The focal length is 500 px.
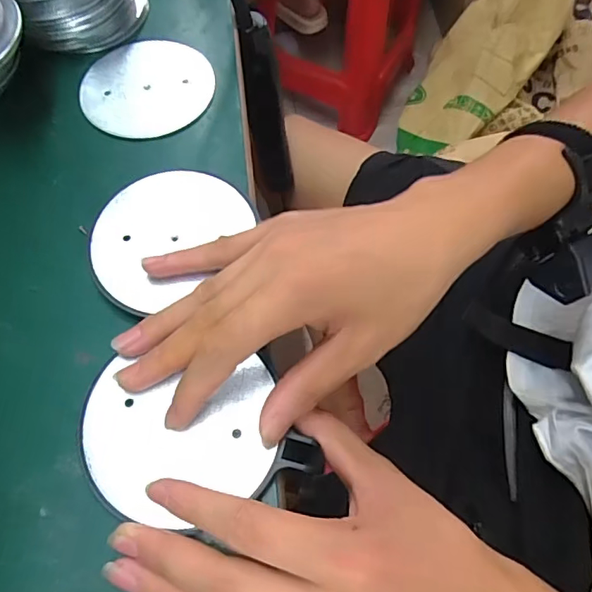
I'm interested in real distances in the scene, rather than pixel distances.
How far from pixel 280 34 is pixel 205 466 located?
1179 millimetres

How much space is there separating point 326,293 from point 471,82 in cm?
94.3

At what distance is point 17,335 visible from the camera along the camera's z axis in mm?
270

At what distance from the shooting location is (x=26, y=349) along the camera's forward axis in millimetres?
267

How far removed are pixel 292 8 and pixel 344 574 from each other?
1199 millimetres

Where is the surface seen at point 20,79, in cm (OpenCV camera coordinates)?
(-20.7, -16.2, 35.8)

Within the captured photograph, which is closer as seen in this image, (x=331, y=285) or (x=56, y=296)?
(x=331, y=285)

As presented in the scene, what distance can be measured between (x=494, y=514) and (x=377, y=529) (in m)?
0.243

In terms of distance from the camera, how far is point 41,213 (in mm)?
305

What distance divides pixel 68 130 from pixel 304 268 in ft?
0.712

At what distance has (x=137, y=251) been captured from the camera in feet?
0.923

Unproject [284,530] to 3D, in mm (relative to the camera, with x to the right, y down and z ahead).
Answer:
(-5, 91, 200)

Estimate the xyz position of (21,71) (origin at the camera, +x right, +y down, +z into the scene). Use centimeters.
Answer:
(-20.7, -17.0, 36.0)

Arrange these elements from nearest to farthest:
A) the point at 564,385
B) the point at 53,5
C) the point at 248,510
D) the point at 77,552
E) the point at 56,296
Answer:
the point at 248,510
the point at 77,552
the point at 56,296
the point at 53,5
the point at 564,385

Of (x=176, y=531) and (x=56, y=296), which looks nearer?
(x=176, y=531)

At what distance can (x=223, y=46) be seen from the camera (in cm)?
36.7

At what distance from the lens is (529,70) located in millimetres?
1032

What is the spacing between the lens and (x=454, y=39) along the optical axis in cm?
113.7

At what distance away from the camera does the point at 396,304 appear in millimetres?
232

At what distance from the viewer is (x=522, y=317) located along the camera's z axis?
16.85 inches

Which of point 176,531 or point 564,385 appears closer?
point 176,531

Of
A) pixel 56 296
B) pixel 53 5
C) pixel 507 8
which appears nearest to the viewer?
pixel 56 296

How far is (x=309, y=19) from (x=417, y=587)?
3.996ft
